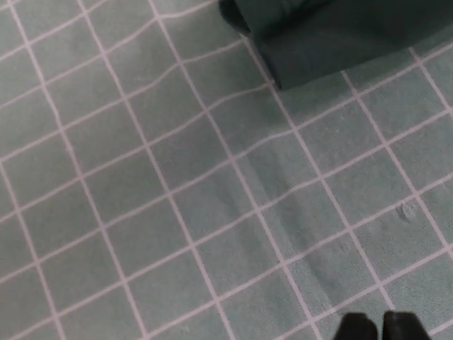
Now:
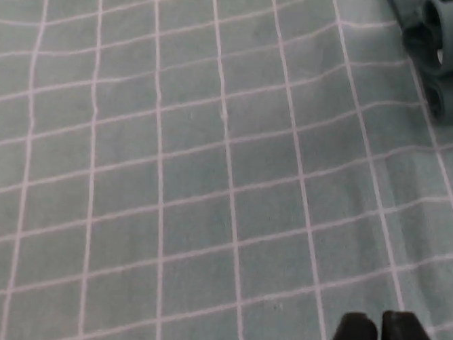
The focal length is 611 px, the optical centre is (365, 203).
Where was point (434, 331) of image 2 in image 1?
[335, 312]
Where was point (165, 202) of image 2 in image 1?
[40, 257]
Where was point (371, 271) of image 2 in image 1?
[263, 271]
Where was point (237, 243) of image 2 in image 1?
[125, 279]
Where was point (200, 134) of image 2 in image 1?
[52, 175]
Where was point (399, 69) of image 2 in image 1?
[236, 52]
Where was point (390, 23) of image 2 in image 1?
out of view
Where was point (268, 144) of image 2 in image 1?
[125, 167]
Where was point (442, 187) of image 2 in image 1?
[309, 169]
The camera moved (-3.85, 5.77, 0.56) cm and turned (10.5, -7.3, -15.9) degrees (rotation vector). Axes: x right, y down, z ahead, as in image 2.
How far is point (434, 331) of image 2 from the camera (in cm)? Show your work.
In image 1: (335, 312)
Lens distortion: small
Without the rotation = (335, 312) rotated by (-10.5, 7.3, 15.9) degrees = (366, 429)
Parallax in y = 429 - 331 = 98 px
Pixels from centre = 429 - 203 = 226 px
Depth = (focal length × move down - pixels from centre × move ahead) / parallax = (611 × 5.77 - 226 × 0.56) / 98 = (3525.47 - 126.56) / 98 = 3398.91 / 98 = 34.7 cm
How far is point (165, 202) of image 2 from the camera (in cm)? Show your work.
In image 1: (40, 257)
Lens distortion: small
Without the rotation = (40, 257) rotated by (-10.5, 7.3, 15.9) degrees = (111, 286)
Parallax in y = 286 - 202 = 84 px
Pixels from centre = 286 - 203 = 83 px
Depth = (focal length × move down - pixels from centre × move ahead) / parallax = (611 × 5.77 - 83 × 0.56) / 84 = (3525.47 - 46.48) / 84 = 3478.99 / 84 = 41.4 cm
